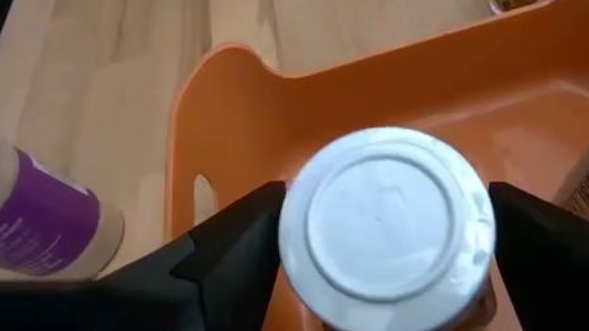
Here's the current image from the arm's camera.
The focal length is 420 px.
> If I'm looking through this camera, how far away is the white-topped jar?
About 3.1 inches.
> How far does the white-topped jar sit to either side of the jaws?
Left by 0.1 inches.
